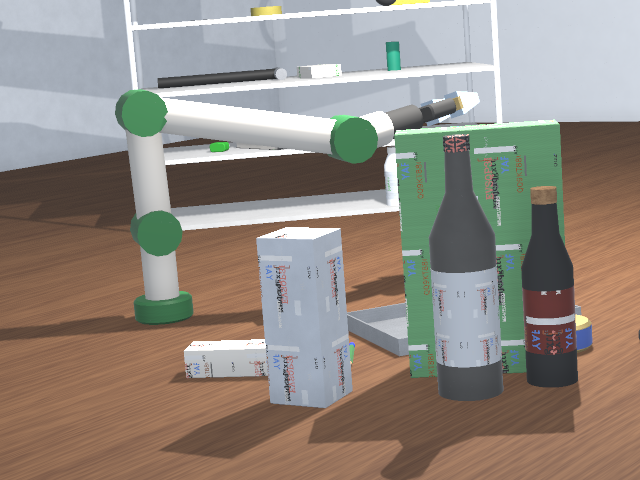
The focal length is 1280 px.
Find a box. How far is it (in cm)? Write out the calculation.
Position in the image: (305, 316)
Endpoints: (298, 228), (311, 406)
Span in the image = √((311 − 298)² + (406 − 228)²) = 178 px
True span ≈ 20.7 cm
Distance from the camera = focal length × true span / span in the image = 1280 × 20.7 / 178 = 148.9 cm
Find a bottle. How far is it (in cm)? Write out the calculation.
Position in the image: (464, 286)
Endpoints: (456, 134), (471, 400)
Span in the image = √((471 − 456)² + (400 − 134)²) = 266 px
True span ≈ 30.3 cm
Distance from the camera = focal length × true span / span in the image = 1280 × 30.3 / 266 = 145.8 cm
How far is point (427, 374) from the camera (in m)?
1.575
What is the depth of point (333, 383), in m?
1.498
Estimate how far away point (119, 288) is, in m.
2.272
